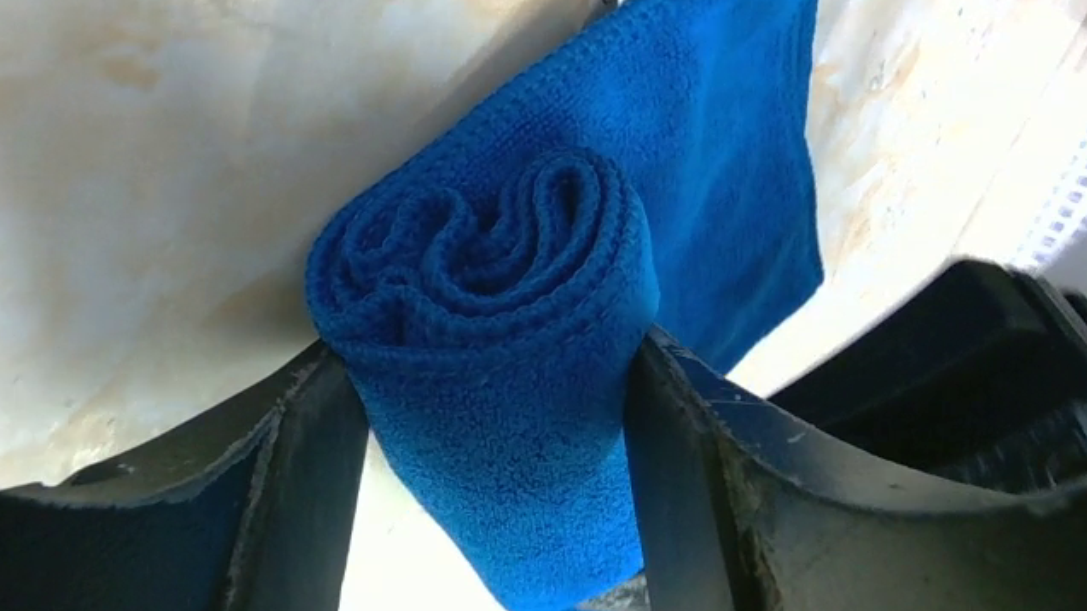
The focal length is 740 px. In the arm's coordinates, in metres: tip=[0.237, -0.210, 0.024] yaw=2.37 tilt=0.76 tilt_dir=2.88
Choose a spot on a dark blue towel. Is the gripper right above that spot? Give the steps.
Dark blue towel: at (505, 255)
Where the gripper would land: (490, 332)
Error right in the image: about -0.003 m
Error up in the image: about 0.023 m
Image right, in the arm's axes = (cos(yaw), sin(yaw)) = (cos(2.37), sin(2.37)) = (-0.717, 0.697)
Image up, in the arm's axes = (-sin(yaw), cos(yaw)) = (-0.697, -0.717)
Move = error right * image right + error up * image up = -0.003 * (-0.717, 0.697) + 0.023 * (-0.697, -0.717) = (-0.014, -0.019) m
New position = tip + move = (0.237, -0.210) + (-0.014, -0.019) = (0.223, -0.229) m
Distance to move = sqrt((-0.014)^2 + (-0.019)^2) = 0.024 m
Lined up (within 0.02 m)? 0.024 >= 0.02, so no
